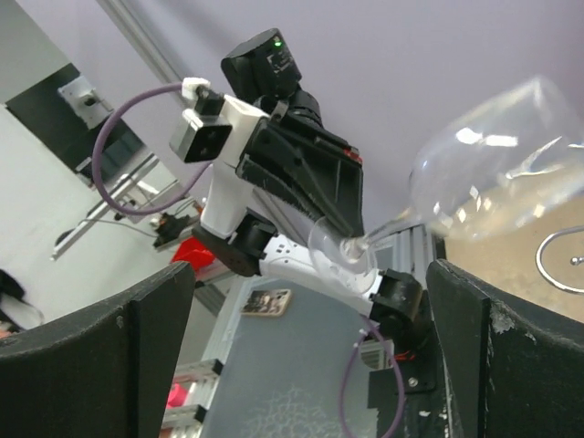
Question: Length of the straight line joining the spot at pixel (399,257) and the spot at pixel (305,111) in centimeters? Round it.
Answer: The direct distance between the spot at pixel (399,257) and the spot at pixel (305,111) works out to 54 centimeters.

Question: Length of the straight line joining the spot at pixel (417,140) and the spot at pixel (12,67) in centimeters? Round it.
Answer: The direct distance between the spot at pixel (417,140) and the spot at pixel (12,67) works out to 265 centimeters.

Question: Length of the straight line joining the spot at pixel (310,307) and the spot at pixel (220,134) in centimeters? Round it.
Answer: The direct distance between the spot at pixel (310,307) and the spot at pixel (220,134) works out to 62 centimeters.

Question: What distance is the spot at pixel (305,111) from the camera at in centimeters? Round it.
Answer: The camera is separated from the spot at pixel (305,111) by 39 centimeters.

Question: Of the spot at pixel (220,134) and the spot at pixel (310,307), which sits deeper in the scene?
Answer: Seen from the camera, of the spot at pixel (220,134) and the spot at pixel (310,307) the further one is the spot at pixel (310,307).

Question: What depth would a depth sensor at the camera report for the spot at pixel (399,257) in centimeters? Round it.
Answer: In camera coordinates, the spot at pixel (399,257) has a depth of 85 centimeters.

Question: Between the spot at pixel (12,67) and the spot at pixel (252,26), which is at greater depth?
Answer: As for the spot at pixel (12,67) and the spot at pixel (252,26), the farther away is the spot at pixel (12,67).

Question: For this image, determine the depth of the spot at pixel (417,140). Give it in centimeters. Round it.
Answer: The spot at pixel (417,140) is at a depth of 75 centimeters.

